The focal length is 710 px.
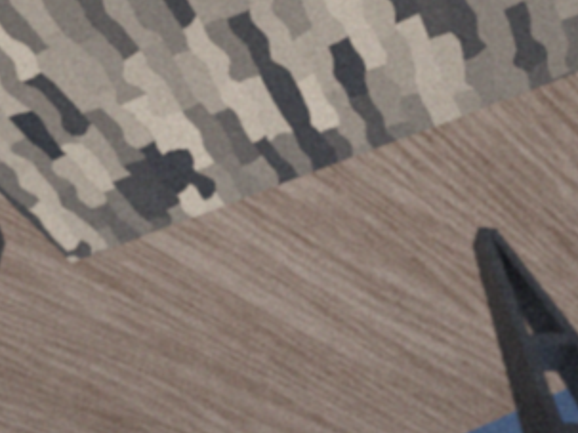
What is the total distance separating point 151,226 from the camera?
34.7 centimetres

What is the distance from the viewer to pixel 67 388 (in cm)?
44.7

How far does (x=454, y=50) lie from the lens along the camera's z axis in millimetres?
286

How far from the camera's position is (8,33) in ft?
0.869

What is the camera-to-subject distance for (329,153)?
0.321 meters

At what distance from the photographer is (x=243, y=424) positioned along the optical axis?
0.491 metres

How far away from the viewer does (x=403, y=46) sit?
0.928 feet

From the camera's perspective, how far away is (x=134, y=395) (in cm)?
45.7
